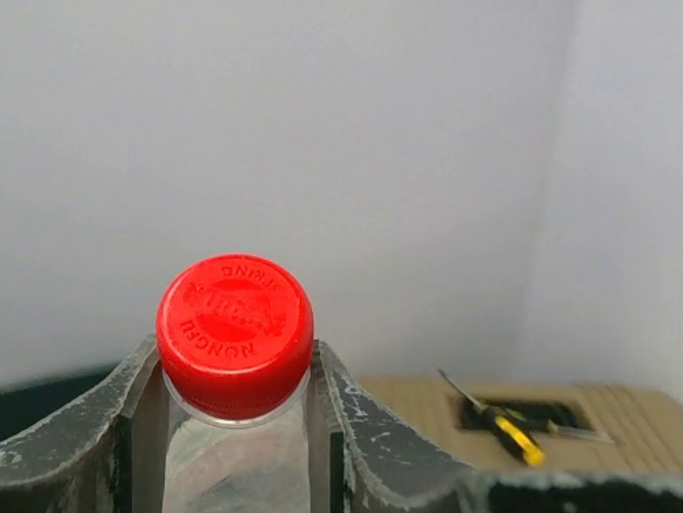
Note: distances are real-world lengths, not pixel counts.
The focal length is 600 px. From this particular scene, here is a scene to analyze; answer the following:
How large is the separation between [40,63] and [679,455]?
0.784 m

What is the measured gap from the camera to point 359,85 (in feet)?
2.260

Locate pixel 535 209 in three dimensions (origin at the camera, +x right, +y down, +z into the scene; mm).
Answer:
(288, -69, 937)

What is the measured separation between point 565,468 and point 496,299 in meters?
0.329

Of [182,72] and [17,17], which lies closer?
[17,17]

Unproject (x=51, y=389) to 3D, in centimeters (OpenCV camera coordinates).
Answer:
(-29.5, 13.6, 56.8)

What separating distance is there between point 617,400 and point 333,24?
587 mm

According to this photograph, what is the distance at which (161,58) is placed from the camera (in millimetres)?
554

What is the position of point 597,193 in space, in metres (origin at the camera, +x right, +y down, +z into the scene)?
(0.348, -0.086, 0.867)

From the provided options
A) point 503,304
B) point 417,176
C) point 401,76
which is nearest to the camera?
point 401,76

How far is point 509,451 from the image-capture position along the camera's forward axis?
0.691m

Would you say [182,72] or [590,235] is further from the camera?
[590,235]

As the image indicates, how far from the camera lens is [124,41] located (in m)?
0.531

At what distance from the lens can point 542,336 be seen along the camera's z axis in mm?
987

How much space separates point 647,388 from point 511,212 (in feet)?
0.977

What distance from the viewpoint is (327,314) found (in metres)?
0.782

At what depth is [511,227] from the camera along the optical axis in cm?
92.2

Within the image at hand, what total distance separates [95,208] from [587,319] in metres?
0.712

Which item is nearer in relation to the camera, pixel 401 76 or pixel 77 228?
pixel 77 228

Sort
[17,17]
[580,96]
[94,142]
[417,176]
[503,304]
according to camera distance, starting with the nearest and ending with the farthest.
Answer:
[17,17] < [94,142] < [417,176] < [580,96] < [503,304]

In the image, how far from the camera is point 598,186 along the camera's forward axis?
863 millimetres

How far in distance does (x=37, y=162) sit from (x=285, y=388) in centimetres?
49.7

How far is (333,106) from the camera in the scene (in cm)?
68.0
